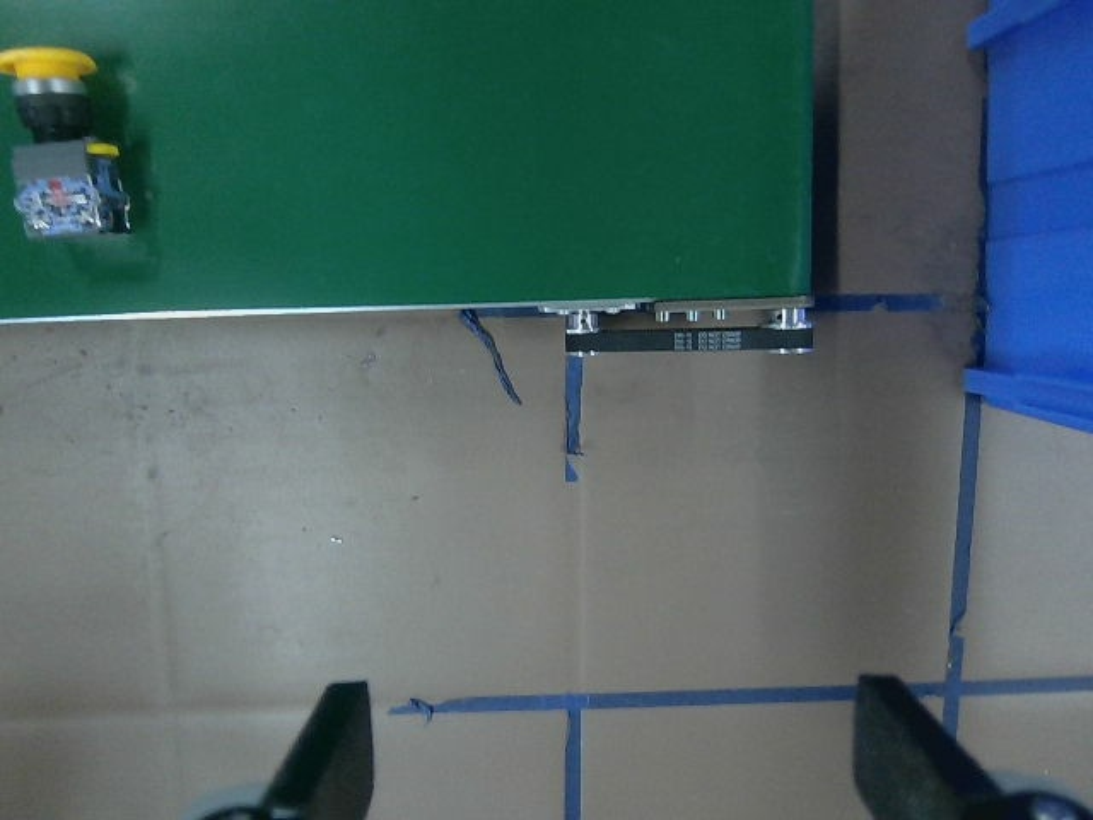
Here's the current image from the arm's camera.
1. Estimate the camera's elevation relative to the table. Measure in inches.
about 18.1 inches
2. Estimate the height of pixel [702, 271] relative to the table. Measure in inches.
about 2.8 inches
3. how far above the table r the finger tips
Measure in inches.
about 12.1 inches
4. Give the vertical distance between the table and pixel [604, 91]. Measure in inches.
about 2.7 inches
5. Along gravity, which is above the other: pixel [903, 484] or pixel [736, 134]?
pixel [736, 134]
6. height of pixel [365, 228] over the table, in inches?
about 2.8 inches
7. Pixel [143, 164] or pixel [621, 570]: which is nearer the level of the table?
pixel [621, 570]
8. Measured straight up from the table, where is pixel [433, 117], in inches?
about 2.8 inches
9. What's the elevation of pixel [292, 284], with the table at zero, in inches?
about 2.8 inches
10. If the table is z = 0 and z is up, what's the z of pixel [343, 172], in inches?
about 2.8 inches
